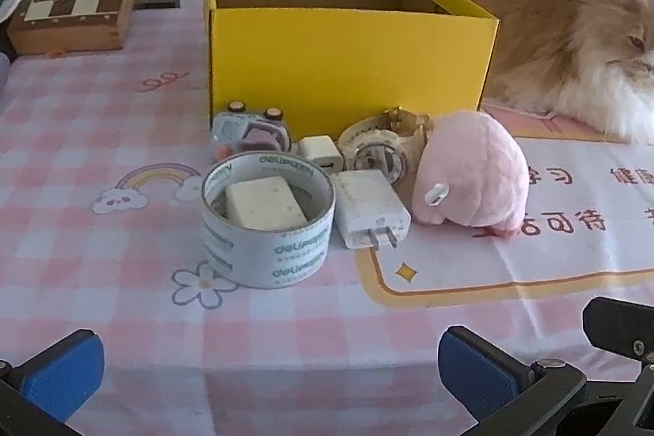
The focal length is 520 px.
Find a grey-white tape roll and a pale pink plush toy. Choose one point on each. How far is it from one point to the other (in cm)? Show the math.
Grey-white tape roll: at (265, 260), depth ≈ 29.0 cm
Pale pink plush toy: at (472, 176), depth ≈ 30.8 cm
Difference in the image plane ≈ 13.9 cm
Depth difference = 30.8 - 29.0 = 1.8 cm
Straight-line distance = √(difference in the image plane² + depth difference²) = √(13.9² + 1.8²) = 14.0 cm
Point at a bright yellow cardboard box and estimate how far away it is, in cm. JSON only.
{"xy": [326, 42], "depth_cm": 37.4}
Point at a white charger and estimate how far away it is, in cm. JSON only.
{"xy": [372, 219], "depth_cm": 32.3}
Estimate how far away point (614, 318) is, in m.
0.145
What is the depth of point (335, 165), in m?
0.380
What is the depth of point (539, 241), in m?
0.346
